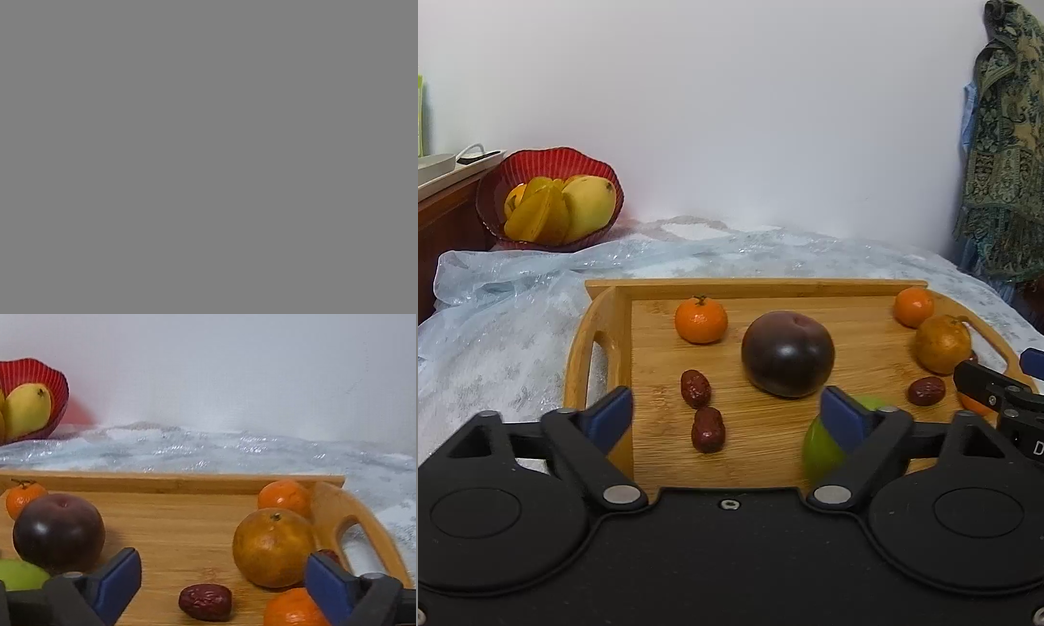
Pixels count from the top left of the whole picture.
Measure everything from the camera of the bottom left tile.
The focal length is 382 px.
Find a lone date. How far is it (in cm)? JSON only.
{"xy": [204, 601], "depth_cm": 20.3}
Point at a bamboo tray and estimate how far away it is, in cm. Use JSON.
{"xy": [158, 481], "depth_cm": 34.9}
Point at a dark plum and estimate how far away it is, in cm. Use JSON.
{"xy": [59, 533], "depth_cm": 22.1}
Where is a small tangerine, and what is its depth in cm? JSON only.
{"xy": [296, 621], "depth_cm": 17.8}
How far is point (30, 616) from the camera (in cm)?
7.9
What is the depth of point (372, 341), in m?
0.596
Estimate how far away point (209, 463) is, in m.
0.454
